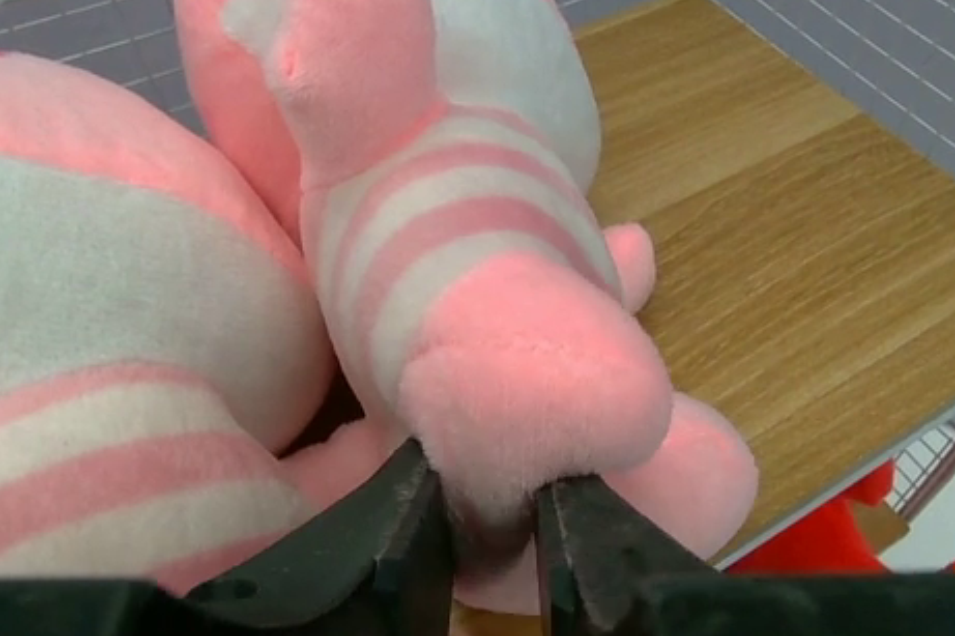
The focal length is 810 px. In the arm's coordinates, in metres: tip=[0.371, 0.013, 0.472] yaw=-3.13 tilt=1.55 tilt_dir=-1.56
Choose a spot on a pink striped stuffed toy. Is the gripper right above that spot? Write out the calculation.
Pink striped stuffed toy: at (386, 73)
Spot straight below the gripper: (496, 433)
Error right in the image ≈ -0.018 m
Error up in the image ≈ 0.034 m
Image right, in the arm's axes = (cos(yaw), sin(yaw)) = (cos(-3.13), sin(-3.13)) = (-1.000, -0.012)
Image up, in the arm's axes = (-sin(yaw), cos(yaw)) = (0.012, -1.000)
Move = error right × image right + error up × image up = -0.018 × (-1.000, -0.012) + 0.034 × (0.012, -1.000) = (0.018, -0.034) m
Goal = tip + move = (0.371, 0.013) + (0.018, -0.034) = (0.389, -0.021) m
Length of the move = √(0.018² + (-0.034)²) = 0.038 m
Lined up (within 0.02 m)? 0.038 ≥ 0.02, so no
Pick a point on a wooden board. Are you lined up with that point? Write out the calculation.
Wooden board: at (842, 293)
Spot straight below the gripper: (496, 433)
Error right in the image ≈ 0.095 m
Error up in the image ≈ 0.071 m
Image right, in the arm's axes = (cos(yaw), sin(yaw)) = (cos(-3.13), sin(-3.13)) = (-1.000, -0.012)
Image up, in the arm's axes = (-sin(yaw), cos(yaw)) = (0.012, -1.000)
Move = error right × image right + error up × image up = 0.095 × (-1.000, -0.012) + 0.071 × (0.012, -1.000) = (-0.094, -0.072) m
Goal = tip + move = (0.371, 0.013) + (-0.094, -0.072) = (0.277, -0.059) m
Length of the move = √((-0.094)² + (-0.072)²) = 0.118 m
Lined up (within 0.02 m)? 0.118 ≥ 0.02, so no
